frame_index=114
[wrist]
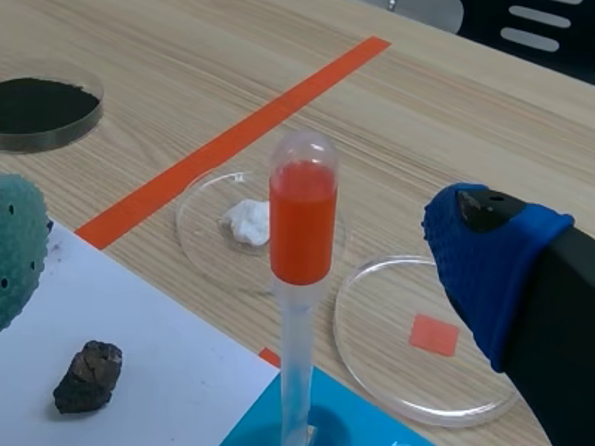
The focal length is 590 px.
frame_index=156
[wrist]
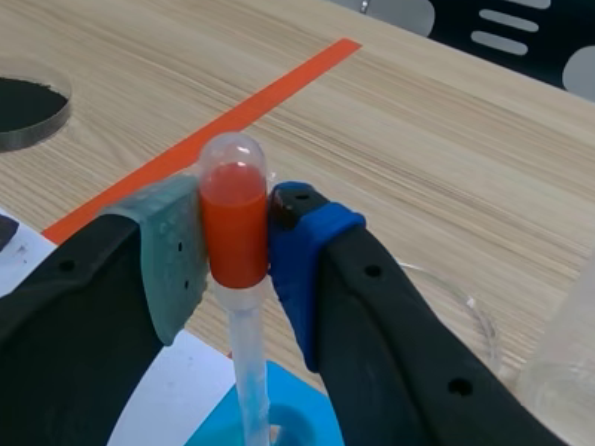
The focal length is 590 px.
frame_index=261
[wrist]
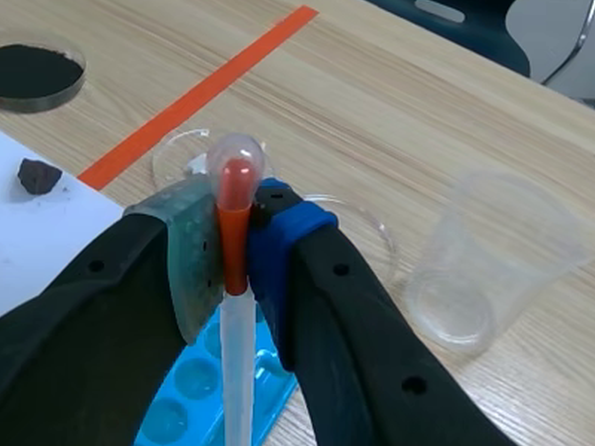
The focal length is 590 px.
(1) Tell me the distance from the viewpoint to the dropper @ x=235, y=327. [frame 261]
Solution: Its depth is about 13.1 cm.
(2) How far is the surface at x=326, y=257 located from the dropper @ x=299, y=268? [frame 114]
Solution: About 0.5 cm, straight-line.
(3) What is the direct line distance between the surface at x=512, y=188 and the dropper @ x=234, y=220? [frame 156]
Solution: About 31.7 cm apart.
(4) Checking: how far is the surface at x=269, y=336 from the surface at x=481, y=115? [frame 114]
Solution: roughly 25.5 cm
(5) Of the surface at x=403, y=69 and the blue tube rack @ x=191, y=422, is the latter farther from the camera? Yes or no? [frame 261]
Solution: no
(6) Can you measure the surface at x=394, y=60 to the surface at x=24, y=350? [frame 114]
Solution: It comes to 35.4 cm.
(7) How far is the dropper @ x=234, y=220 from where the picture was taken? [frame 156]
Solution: It's roughly 10.2 cm from the lens.
